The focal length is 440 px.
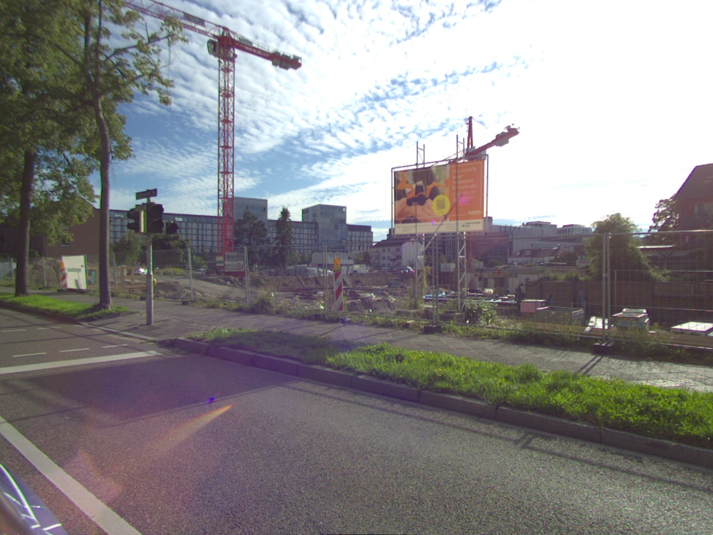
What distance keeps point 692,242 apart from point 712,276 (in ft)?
50.4

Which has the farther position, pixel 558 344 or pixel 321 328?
pixel 321 328

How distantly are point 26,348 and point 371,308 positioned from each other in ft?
23.2

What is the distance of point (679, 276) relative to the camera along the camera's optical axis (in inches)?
1479

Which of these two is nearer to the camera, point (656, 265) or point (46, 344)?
point (46, 344)

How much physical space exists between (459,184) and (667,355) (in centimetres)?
672

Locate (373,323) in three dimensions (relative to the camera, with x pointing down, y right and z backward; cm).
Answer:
(133, 43, -1087)

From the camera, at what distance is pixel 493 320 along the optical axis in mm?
13691

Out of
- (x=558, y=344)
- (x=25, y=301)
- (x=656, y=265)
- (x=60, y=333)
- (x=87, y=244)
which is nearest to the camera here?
(x=558, y=344)

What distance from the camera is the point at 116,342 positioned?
9614 mm

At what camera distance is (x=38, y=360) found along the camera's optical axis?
7.58 metres

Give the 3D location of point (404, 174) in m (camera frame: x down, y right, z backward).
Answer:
(-2.74, 1.47, -13.37)

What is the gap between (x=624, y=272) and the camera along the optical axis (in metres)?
38.6

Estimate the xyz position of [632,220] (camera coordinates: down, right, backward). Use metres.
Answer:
(-4.11, 24.88, -39.30)

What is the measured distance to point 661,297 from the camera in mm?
35370

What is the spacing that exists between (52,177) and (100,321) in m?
10.2

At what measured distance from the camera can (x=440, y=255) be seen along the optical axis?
9.50 metres

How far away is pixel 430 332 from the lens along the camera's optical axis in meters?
9.53

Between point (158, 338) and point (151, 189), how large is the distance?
149 inches

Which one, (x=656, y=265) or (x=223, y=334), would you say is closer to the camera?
(x=223, y=334)

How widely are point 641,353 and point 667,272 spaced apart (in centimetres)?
3807

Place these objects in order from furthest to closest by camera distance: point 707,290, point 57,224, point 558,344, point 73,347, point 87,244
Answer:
point 87,244
point 707,290
point 57,224
point 73,347
point 558,344

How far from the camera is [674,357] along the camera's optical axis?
689cm
